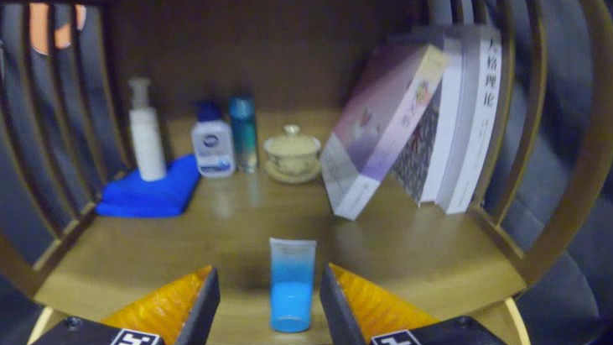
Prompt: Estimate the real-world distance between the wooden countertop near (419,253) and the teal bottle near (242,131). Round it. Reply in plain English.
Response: About 31cm.

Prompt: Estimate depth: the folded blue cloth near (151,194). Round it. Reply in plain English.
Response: 32cm or so.

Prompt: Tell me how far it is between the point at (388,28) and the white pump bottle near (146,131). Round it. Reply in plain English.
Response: Roughly 43cm in a straight line.

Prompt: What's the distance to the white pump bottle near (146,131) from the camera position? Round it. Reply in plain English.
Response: 36cm or so.

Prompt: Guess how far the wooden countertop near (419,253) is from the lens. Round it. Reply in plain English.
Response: Close to 26cm.

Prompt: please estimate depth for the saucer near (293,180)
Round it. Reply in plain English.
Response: About 39cm.

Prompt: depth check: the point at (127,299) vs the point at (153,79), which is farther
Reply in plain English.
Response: The point at (153,79) is deeper.

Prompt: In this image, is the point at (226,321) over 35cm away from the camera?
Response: No

